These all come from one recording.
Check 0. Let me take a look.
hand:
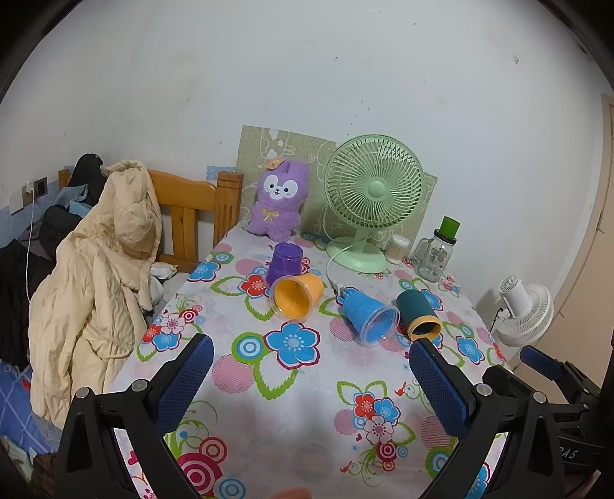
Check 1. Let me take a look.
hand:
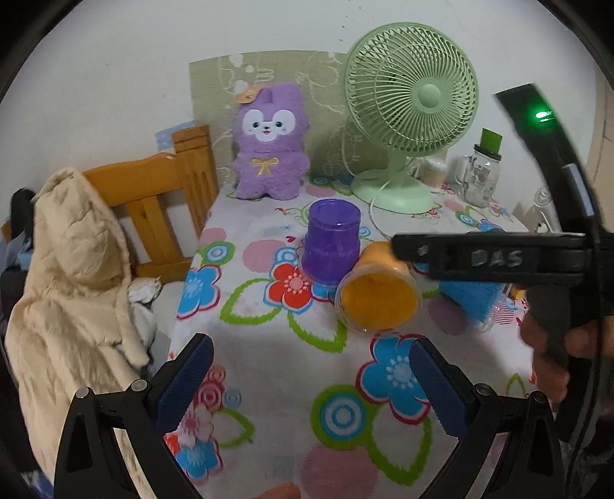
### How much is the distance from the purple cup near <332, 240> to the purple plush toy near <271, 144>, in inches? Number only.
9.4

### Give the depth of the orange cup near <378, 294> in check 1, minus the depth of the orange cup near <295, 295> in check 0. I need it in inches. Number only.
-7.1

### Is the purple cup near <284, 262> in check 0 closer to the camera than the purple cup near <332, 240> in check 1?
No.

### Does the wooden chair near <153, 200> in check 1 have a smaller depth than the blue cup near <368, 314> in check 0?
No.

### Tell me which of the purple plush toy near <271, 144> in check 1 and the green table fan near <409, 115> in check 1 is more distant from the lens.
purple plush toy

